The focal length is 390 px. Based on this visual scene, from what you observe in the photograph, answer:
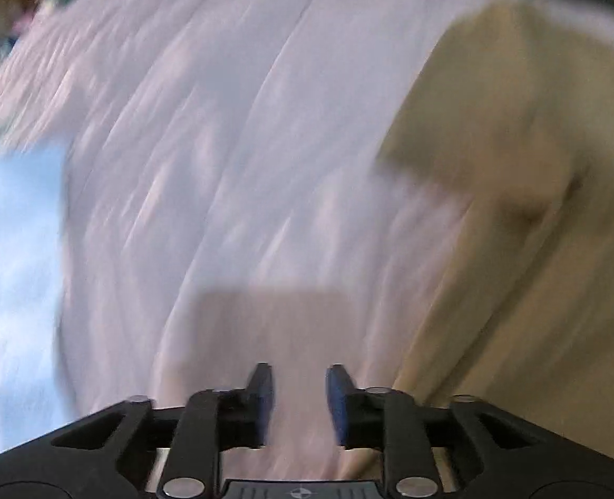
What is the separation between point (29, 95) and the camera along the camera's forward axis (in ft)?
1.149

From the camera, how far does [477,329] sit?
207mm

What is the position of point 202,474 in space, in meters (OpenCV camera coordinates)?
(-0.018, 0.039, 0.059)

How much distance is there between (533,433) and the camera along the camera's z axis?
66mm

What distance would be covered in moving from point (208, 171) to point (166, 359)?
14.2 cm

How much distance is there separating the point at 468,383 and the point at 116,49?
456 mm

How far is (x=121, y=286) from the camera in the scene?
0.257 metres

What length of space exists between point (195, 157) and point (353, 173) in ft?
0.404

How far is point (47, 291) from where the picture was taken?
252mm

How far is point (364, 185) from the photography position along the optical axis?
0.276 meters

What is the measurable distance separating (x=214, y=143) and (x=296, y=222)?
9.8 cm

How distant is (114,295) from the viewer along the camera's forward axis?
0.835 feet

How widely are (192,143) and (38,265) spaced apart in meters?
0.161

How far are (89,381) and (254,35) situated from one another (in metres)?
0.338

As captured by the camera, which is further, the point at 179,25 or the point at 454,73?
the point at 179,25

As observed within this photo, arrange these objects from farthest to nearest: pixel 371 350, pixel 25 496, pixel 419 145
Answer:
pixel 419 145 → pixel 371 350 → pixel 25 496

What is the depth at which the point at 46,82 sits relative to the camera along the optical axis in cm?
35.5

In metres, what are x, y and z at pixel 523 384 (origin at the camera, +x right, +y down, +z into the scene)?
(0.127, 0.076, 0.193)

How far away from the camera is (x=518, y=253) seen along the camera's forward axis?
22.2 centimetres

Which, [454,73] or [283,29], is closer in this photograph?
[454,73]

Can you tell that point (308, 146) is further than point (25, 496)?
Yes

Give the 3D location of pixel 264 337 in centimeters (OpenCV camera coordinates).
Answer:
(-2.6, 5.5, 24.1)

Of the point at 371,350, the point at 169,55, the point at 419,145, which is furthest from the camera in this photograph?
the point at 169,55
